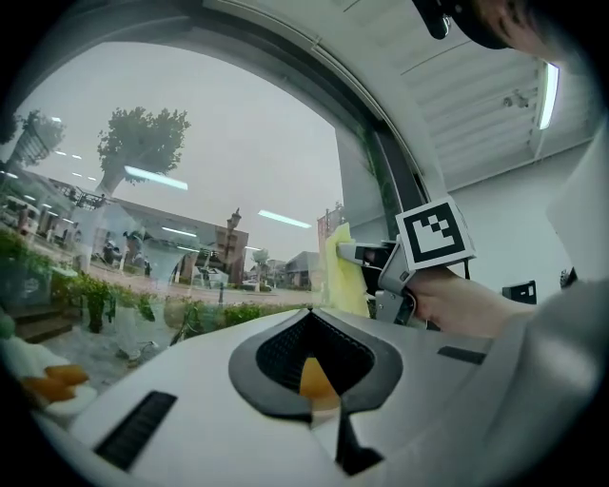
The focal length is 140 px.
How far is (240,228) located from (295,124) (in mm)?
697

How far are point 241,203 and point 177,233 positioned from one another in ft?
0.76

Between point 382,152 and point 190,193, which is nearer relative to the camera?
point 190,193

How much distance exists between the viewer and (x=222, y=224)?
0.43 metres

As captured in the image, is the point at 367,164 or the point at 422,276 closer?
the point at 422,276

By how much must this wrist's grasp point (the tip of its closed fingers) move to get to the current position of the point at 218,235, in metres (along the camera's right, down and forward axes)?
(-0.289, -0.069, 0.305)

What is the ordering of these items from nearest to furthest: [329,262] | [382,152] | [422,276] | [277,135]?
[422,276]
[329,262]
[277,135]
[382,152]

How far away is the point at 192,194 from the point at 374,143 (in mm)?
1285

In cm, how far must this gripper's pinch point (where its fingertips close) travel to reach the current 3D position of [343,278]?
14.3

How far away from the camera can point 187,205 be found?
0.38 m

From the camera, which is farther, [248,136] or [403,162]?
[403,162]

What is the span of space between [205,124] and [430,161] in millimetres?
2144

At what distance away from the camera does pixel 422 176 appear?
4.621ft

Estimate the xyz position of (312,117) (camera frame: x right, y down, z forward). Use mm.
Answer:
(42, -827, 787)

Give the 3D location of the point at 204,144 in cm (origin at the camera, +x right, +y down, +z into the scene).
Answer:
(-39.8, -37.5, 42.4)

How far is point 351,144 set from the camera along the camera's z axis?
971mm

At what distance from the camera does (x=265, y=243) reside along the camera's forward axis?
1.612ft

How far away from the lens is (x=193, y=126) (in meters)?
0.40

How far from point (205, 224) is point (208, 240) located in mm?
54

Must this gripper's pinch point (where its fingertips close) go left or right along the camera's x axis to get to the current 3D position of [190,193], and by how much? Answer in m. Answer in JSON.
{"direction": "left", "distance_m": 0.393}

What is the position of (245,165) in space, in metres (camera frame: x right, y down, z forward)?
(-0.240, -0.297, 0.508)

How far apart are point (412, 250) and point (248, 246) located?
0.45m

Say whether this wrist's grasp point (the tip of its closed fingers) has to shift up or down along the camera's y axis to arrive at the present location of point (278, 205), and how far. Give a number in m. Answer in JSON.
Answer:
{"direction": "up", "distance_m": 0.191}

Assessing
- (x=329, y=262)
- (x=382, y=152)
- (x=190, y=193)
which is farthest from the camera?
(x=382, y=152)

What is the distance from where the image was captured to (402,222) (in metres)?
0.13

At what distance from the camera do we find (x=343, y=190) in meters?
0.79

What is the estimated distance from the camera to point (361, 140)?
41.94 inches
